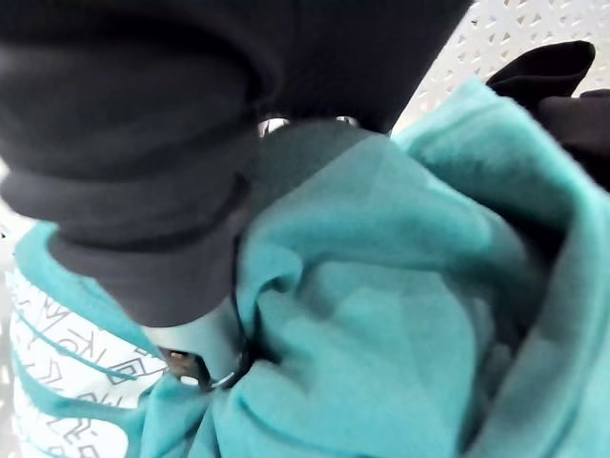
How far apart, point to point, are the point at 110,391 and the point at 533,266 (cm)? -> 15.5 cm
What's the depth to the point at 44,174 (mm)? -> 65 mm
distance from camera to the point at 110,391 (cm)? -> 10.7 cm
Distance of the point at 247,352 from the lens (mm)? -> 96 mm
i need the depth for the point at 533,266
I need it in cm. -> 9.4 cm
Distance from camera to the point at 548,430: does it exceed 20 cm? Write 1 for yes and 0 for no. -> 0
